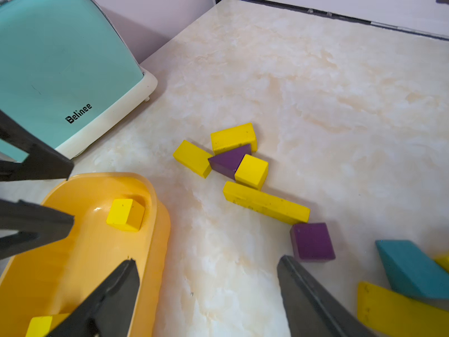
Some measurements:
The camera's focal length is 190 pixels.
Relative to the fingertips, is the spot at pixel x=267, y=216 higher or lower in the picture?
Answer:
In the picture, the spot at pixel x=267, y=216 appears higher than the fingertips.
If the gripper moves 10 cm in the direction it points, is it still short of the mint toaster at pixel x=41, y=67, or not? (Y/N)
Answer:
Y.
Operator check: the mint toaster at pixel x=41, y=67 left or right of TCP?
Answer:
From the hand's current position, the mint toaster at pixel x=41, y=67 is to the left.
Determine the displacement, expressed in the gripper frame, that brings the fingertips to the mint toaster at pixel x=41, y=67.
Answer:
Using the gripper's own axes, the move from the fingertips to the mint toaster at pixel x=41, y=67 is 23.1 cm left, 8.1 cm up and 22.2 cm forward.
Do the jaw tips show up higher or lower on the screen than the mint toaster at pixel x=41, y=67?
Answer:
In the photo, the jaw tips appear lower than the mint toaster at pixel x=41, y=67.
